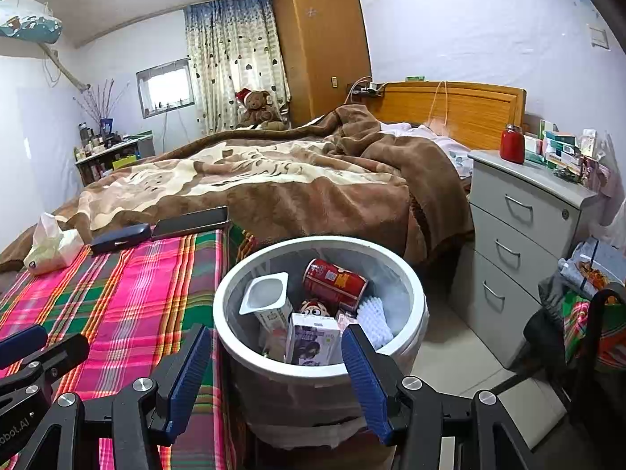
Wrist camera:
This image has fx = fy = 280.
Query: If the phone were nudged slightly to the left in the image, would the gap between it and the tissue pack in the photo shrink?
Result: yes
Query: Could the gripper sweep through the whole left half of the photo and hit the tissue pack?
Result: yes
Query: Leaving out the nearer of the white yogurt cup and the phone to the camera, is the phone the one left?
Result: yes
Query: Is the phone's pixel x-coordinate less than half the image width?
Result: yes
